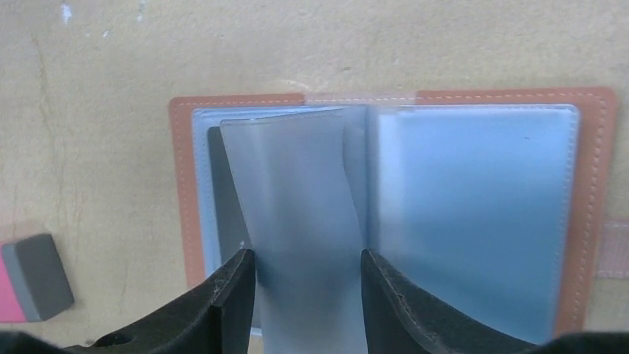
[request] To come at the pink-and-grey eraser at (x=19, y=278) from its side facing away from the gripper, should you approach it from its right or left, in the camera's view?
[reply] left
[request] If you stood in front of the camera facing into its lens, which hand would be on the side of the pink-and-grey eraser at (x=19, y=278): right or left?
[reply] right
